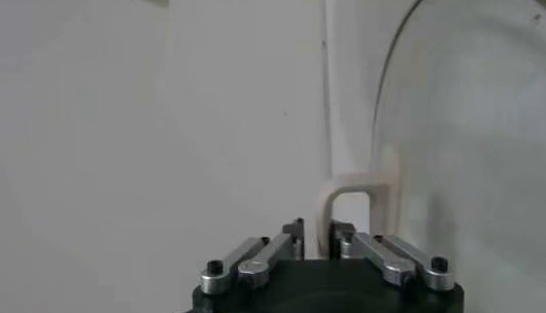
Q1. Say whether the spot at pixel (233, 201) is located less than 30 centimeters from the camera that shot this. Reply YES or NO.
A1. NO

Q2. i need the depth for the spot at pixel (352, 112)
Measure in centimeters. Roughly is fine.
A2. 40 centimeters

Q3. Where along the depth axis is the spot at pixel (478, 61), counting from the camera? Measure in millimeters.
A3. 167 millimeters

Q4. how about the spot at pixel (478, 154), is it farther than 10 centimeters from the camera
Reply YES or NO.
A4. YES

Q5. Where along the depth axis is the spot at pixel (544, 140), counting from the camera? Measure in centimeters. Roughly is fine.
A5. 13 centimeters

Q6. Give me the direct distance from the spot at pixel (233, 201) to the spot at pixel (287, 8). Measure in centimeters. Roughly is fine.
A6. 31 centimeters

